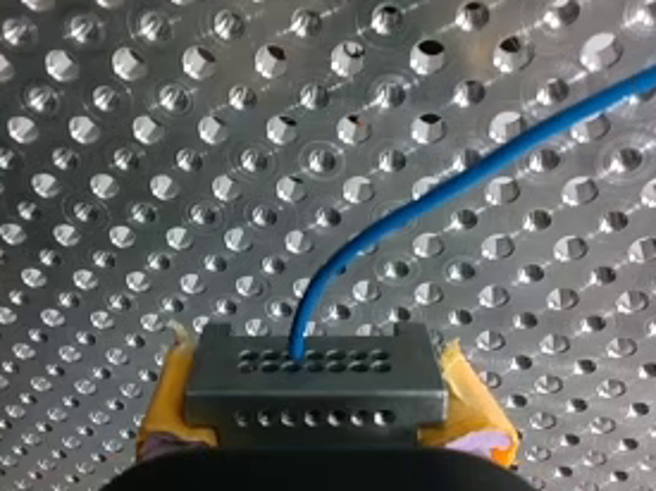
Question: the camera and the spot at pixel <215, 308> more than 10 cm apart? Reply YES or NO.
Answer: YES

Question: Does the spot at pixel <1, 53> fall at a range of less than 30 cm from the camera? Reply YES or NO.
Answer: YES

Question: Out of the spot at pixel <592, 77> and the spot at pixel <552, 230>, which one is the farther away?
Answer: The spot at pixel <552, 230> lies farther out.

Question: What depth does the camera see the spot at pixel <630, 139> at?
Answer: 18.8 cm from the camera.

